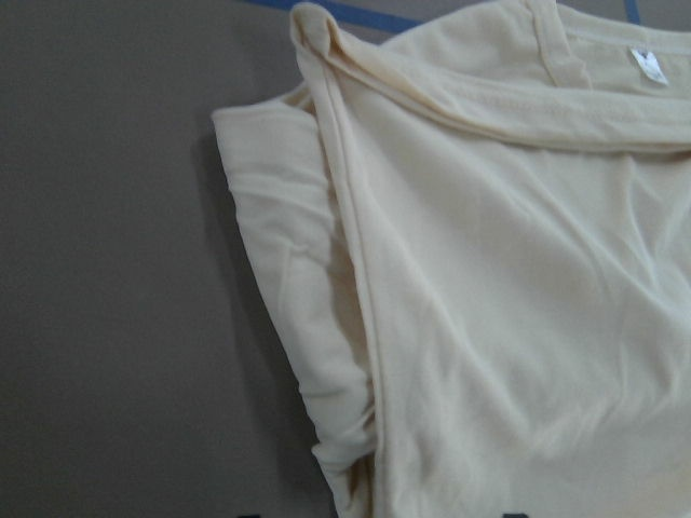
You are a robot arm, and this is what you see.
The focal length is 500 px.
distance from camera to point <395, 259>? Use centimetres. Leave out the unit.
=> 18.4
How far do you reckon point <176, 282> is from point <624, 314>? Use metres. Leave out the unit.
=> 0.192
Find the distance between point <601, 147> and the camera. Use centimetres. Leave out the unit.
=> 25.0
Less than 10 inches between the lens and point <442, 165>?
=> Yep
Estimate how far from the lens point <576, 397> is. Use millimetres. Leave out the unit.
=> 210
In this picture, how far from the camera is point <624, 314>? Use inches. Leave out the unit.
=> 8.9
